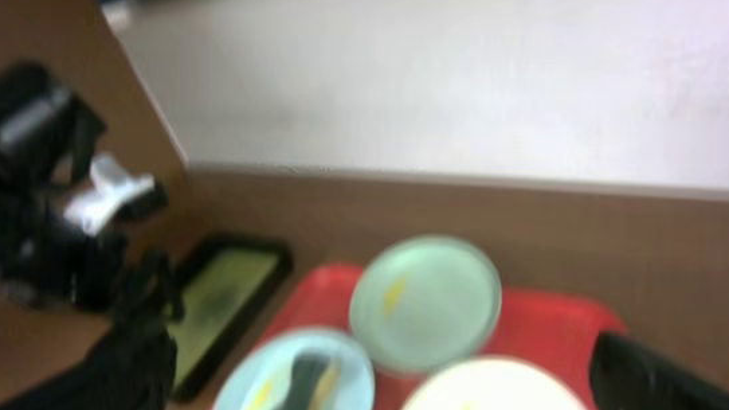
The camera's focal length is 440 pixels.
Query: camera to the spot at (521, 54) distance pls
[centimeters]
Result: 59.7cm
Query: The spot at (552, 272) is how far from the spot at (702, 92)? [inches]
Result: 11.6in
